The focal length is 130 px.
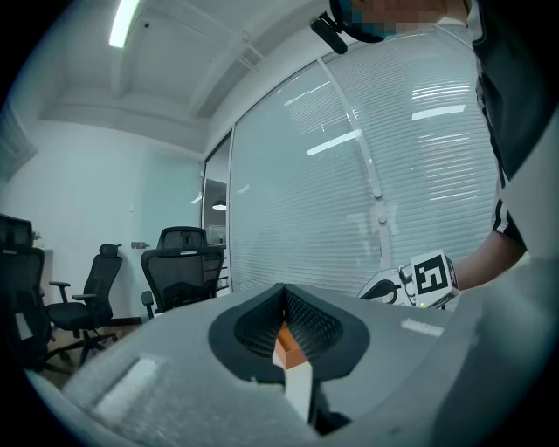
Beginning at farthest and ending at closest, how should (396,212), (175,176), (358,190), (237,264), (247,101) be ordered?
1. (175,176)
2. (247,101)
3. (237,264)
4. (358,190)
5. (396,212)

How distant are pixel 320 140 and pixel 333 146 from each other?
3.40 inches

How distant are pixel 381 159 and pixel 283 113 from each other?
2.480 feet

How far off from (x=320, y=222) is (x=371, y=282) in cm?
38.4

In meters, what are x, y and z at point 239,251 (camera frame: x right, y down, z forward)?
(-0.314, 0.230, 0.984)

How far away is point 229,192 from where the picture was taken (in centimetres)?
114.4

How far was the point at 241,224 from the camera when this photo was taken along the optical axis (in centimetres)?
98.9

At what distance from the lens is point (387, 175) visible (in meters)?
0.423

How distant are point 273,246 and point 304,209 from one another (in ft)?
0.938

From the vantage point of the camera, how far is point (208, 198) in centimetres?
180.2

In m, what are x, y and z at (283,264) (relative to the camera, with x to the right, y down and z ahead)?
(0.018, 0.241, 0.720)

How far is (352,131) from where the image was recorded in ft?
1.672

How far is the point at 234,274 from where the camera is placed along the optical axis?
40.07 inches

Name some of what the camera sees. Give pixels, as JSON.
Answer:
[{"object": "orange box", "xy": [291, 347]}]

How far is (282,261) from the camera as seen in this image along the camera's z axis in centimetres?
72.3

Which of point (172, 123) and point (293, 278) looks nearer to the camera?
point (293, 278)

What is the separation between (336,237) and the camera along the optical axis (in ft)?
1.794

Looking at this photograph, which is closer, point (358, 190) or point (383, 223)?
point (383, 223)
